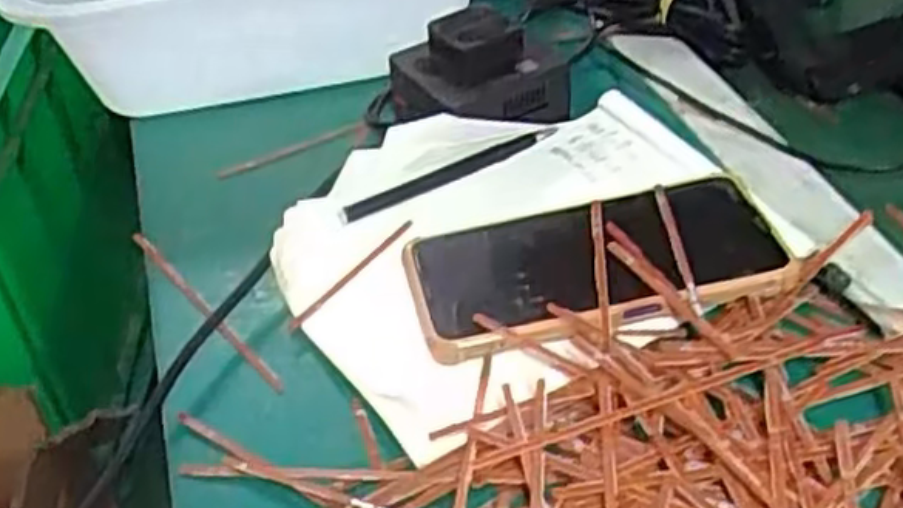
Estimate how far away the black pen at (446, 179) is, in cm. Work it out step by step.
Opposite edges: (342, 218), (553, 130)
Actual span across the line of sight ≈ 11.7 cm
Span in pixels = sqrt((553 - 342)^2 + (218 - 130)^2) = 229 px
Focal length ≈ 1010 px
Depth = focal length * actual span / span in pixels = 1010 * 11.7 / 229 = 51.6 cm
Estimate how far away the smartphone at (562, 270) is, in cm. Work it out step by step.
Opposite edges: (416, 310), (771, 226)
Actual span across the line of sight ≈ 16.2 cm
Span in pixels = sqrt((771 - 416)^2 + (310 - 226)^2) = 365 px
Depth = focal length * actual span / span in pixels = 1010 * 16.2 / 365 = 44.8 cm
